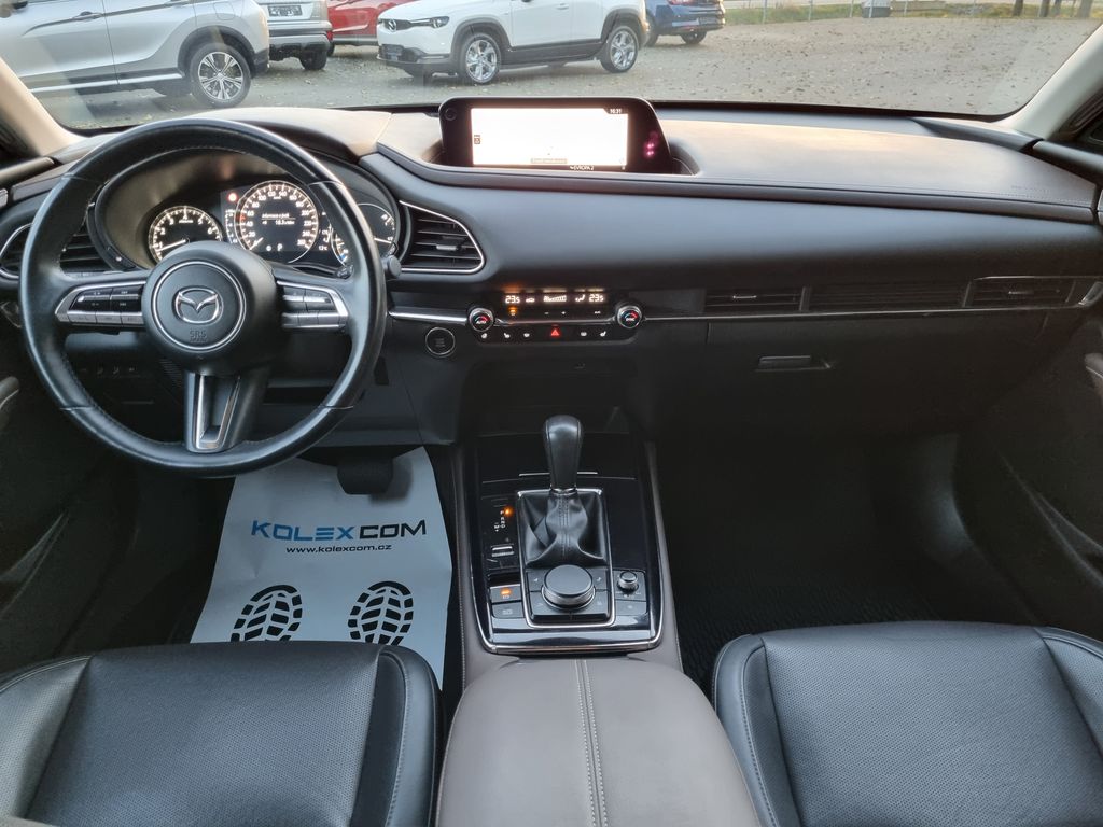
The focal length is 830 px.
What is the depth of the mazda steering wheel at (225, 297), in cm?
87.1
